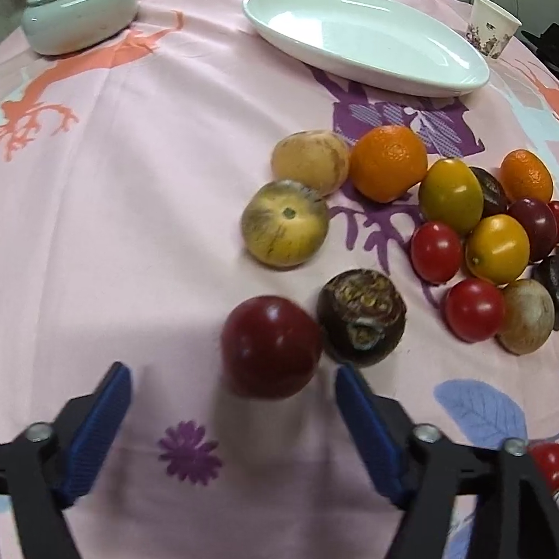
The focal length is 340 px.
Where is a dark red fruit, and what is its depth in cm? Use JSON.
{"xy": [269, 341], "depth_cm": 10.9}
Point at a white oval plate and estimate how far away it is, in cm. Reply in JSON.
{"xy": [360, 36], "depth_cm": 26.4}
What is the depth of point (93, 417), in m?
0.080
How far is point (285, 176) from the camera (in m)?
0.160
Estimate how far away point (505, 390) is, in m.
0.124
